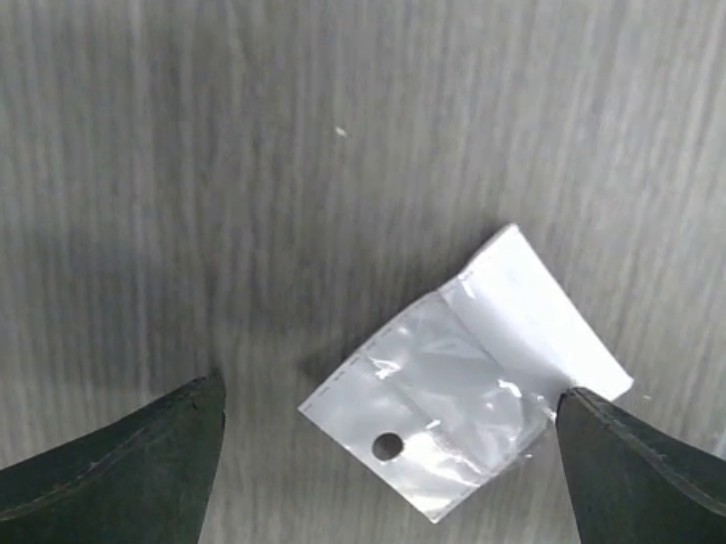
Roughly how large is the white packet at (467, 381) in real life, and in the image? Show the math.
Real span ≈ 6.5 cm
Edge pixels: (362, 461), (570, 305)
Span in the image = √((570 - 362)² + (461 - 305)²) = 260 px
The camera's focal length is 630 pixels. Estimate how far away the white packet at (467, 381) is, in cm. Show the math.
Depth = focal length × real span / span in the image = 630 × 6.5 / 260 = 15.8 cm
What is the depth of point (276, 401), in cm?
15.6
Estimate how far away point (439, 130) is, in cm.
13.2
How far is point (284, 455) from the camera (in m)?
0.163
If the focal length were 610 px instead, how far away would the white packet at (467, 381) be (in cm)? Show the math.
Depth = focal length × real span / span in the image = 610 × 6.5 / 260 = 15.2 cm
